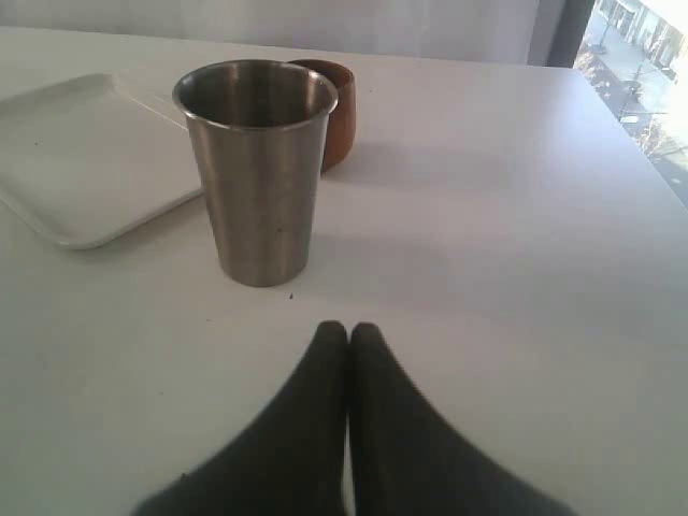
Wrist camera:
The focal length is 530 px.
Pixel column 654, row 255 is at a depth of 39.5 cm.
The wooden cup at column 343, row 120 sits 43.7 cm from the camera.
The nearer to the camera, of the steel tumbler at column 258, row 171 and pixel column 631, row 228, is the steel tumbler at column 258, row 171.
